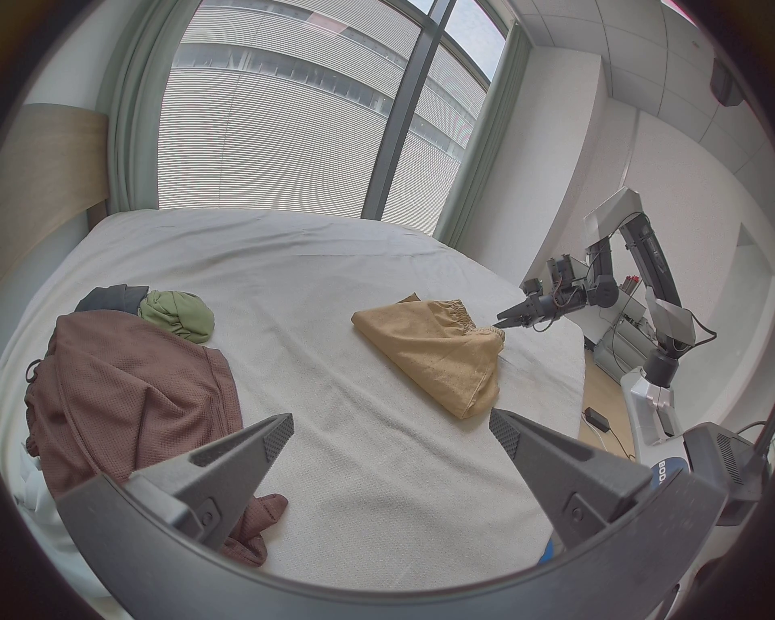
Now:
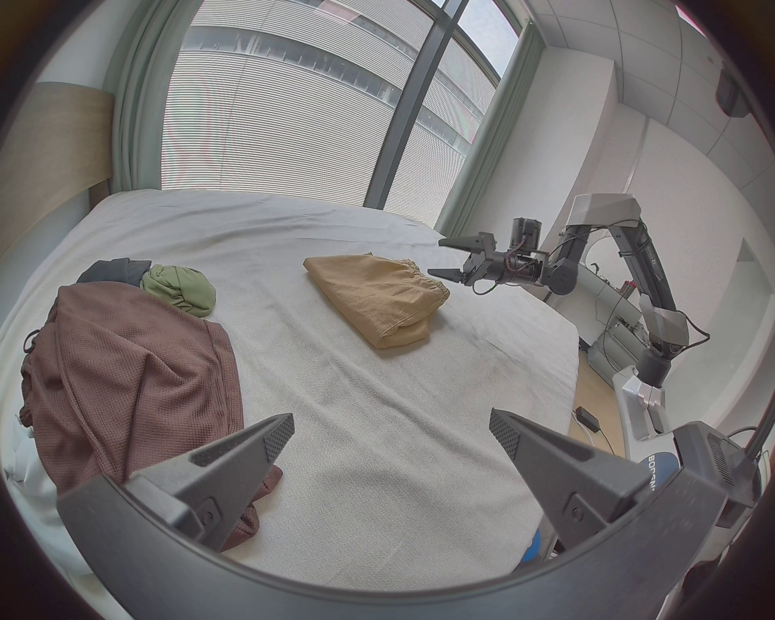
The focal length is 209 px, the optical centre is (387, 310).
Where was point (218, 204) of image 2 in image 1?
[215, 223]
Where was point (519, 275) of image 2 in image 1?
moved
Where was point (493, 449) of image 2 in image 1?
[501, 465]
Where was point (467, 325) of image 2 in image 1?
hidden
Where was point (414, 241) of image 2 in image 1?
[413, 251]
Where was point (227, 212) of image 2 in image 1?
[225, 231]
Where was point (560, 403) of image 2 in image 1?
[568, 410]
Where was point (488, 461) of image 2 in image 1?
[496, 478]
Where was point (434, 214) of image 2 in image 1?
[432, 221]
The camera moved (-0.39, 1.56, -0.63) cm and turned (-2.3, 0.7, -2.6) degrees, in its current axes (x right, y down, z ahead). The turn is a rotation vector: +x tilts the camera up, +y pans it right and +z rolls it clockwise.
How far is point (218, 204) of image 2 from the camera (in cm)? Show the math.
Match in image 1: (215, 223)
Lens distortion: too large to triangulate
Estimated depth ≈ 58.6 cm
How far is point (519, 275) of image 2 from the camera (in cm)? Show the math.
Match in image 1: it moved, so can't triangulate
Estimated depth ≈ 35.2 cm
